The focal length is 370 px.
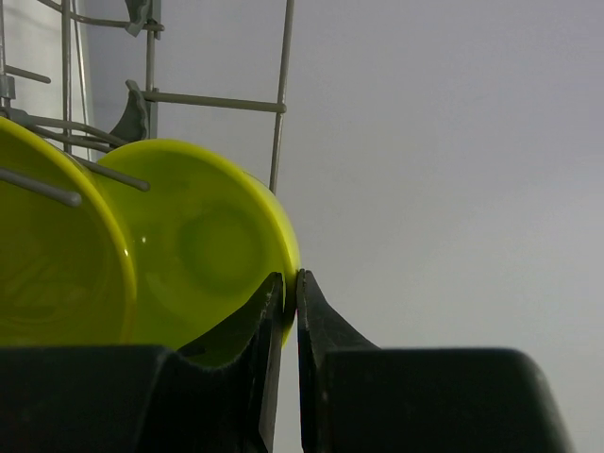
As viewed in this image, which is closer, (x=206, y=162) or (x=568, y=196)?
(x=206, y=162)

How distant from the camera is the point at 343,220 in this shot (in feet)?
1.19

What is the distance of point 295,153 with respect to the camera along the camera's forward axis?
0.35m

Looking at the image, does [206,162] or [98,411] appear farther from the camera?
[206,162]

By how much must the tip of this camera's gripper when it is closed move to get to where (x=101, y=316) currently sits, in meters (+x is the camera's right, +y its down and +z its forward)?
(-0.083, 0.019, 0.013)

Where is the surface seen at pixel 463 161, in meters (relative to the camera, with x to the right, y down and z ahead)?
(0.147, -0.062, 0.340)

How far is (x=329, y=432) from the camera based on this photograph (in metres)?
0.03

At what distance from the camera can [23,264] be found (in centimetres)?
15.2

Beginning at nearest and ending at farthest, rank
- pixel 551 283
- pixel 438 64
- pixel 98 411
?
pixel 98 411 < pixel 438 64 < pixel 551 283

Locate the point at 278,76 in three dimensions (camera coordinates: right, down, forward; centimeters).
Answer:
(-2.2, -13.4, 32.7)

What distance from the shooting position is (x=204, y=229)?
6.93 inches

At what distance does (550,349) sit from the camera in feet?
1.28

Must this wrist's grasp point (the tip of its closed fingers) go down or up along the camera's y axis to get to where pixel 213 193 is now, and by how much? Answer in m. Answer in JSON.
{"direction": "up", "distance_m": 0.035}

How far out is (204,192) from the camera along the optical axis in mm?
164

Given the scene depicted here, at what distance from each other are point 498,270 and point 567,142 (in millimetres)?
132

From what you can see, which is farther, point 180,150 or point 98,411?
point 180,150

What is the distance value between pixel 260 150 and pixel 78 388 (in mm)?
328

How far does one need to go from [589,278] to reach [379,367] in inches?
17.17

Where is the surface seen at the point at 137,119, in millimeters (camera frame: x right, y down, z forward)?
(-90, -60, 201)

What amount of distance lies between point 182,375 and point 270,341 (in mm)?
46

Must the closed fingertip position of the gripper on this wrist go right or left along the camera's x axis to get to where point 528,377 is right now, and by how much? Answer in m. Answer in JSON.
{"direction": "right", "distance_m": 0.025}

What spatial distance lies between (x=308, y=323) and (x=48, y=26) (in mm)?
276

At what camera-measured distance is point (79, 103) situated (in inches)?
11.89

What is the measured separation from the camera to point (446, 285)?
1.231 feet

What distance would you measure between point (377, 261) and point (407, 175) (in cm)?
9.0

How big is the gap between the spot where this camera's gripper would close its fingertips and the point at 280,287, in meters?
0.03

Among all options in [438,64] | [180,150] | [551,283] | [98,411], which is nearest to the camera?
[98,411]
